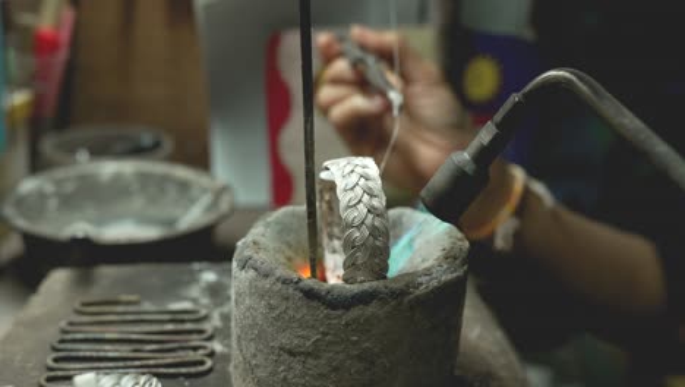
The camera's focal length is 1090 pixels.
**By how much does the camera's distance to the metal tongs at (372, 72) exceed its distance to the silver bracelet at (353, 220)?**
19.2 cm

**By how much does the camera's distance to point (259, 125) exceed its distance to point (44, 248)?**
20.9 cm

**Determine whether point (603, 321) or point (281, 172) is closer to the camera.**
point (603, 321)

